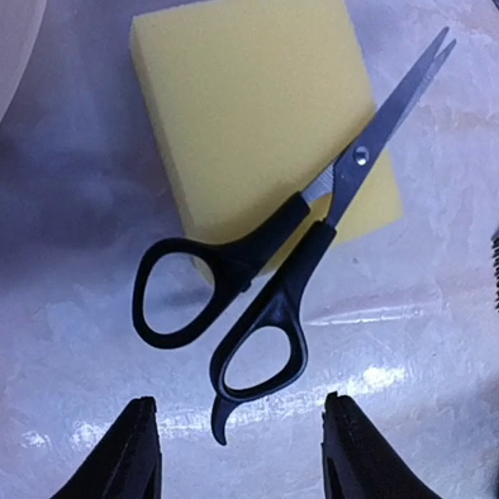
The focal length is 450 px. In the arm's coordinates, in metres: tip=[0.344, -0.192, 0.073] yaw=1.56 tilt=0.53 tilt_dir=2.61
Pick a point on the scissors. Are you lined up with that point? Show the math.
Scissors: pixel (236, 261)
Where the gripper would land: (212, 371)
Gap right in the image: about 0.008 m
Gap up in the image: about 0.032 m
Image right, in the arm's axes = (cos(yaw), sin(yaw)) = (cos(1.56), sin(1.56)) = (0.011, 1.000)
Image up, in the arm's axes = (-sin(yaw), cos(yaw)) = (-1.000, 0.011)
Move = gap right * image right + gap up * image up = 0.008 * (0.011, 1.000) + 0.032 * (-1.000, 0.011) = (-0.032, 0.008) m
Target = tip + move = (0.344, -0.192) + (-0.032, 0.008) = (0.312, -0.184) m
Distance to move = sqrt((-0.032)^2 + 0.008^2) = 0.033 m
Lined up (within 0.02 m)? 0.033 >= 0.02, so no
